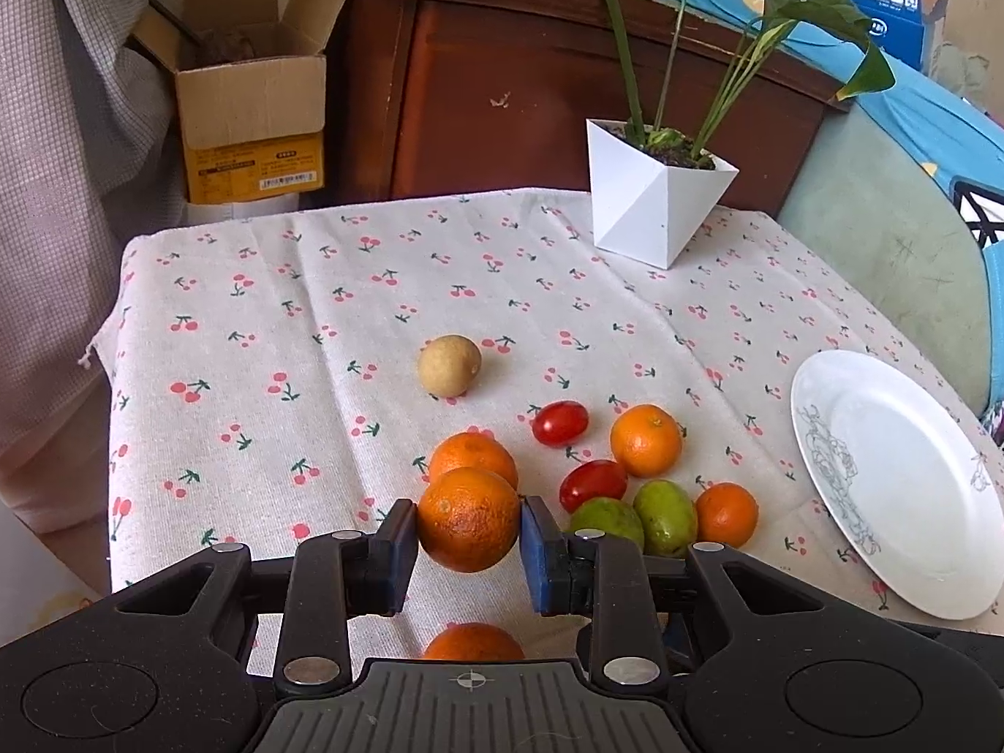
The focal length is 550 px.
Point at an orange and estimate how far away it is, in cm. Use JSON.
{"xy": [469, 513], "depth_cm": 13.9}
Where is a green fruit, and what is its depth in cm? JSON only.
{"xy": [611, 516], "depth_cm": 18.4}
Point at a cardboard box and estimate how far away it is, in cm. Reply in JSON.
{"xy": [250, 117], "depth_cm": 38.2}
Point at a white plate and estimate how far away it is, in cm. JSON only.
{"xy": [900, 477], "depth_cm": 26.0}
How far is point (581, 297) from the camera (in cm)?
32.7
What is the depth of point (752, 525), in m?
0.200
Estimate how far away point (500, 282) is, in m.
0.320
